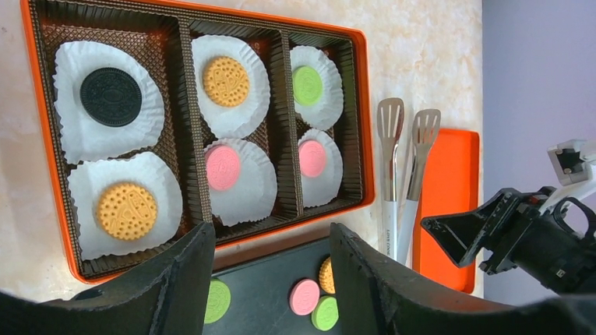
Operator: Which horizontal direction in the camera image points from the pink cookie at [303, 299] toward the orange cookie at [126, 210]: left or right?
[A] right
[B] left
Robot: [B] left
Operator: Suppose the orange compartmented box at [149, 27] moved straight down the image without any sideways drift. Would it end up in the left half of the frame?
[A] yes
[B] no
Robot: [A] yes
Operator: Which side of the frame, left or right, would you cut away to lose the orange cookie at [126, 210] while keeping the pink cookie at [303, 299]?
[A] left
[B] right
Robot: [A] left
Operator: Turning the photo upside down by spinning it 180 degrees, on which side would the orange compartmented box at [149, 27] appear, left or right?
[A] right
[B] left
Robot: [A] right
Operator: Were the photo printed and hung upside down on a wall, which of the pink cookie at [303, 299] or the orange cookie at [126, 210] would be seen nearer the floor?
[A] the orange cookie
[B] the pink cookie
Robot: [A] the orange cookie
